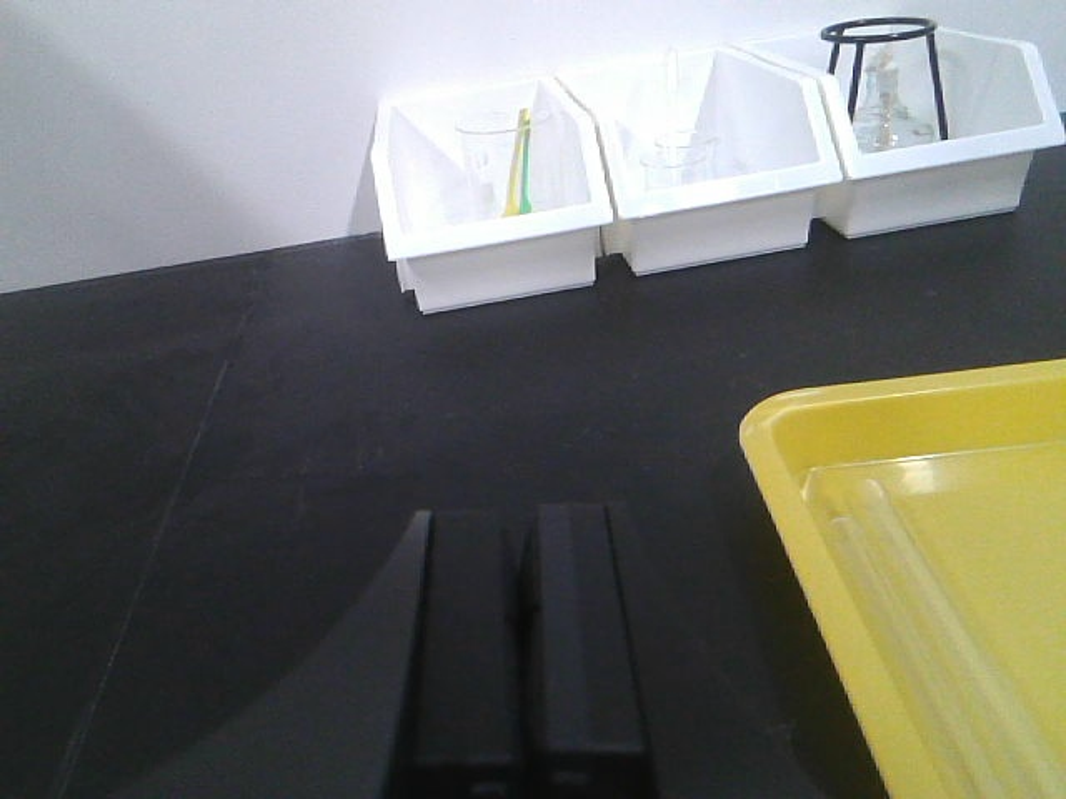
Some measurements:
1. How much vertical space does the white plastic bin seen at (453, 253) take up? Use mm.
about 112 mm
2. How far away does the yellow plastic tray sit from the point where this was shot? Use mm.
about 348 mm
